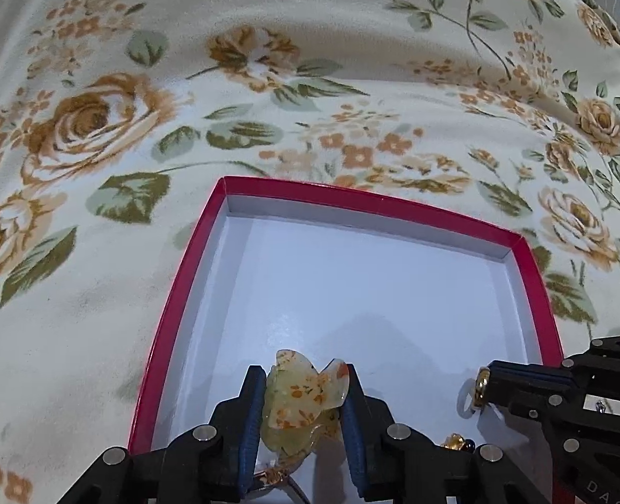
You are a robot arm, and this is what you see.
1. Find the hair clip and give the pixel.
column 296, row 404
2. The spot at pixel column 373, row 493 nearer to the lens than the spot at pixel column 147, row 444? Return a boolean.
true
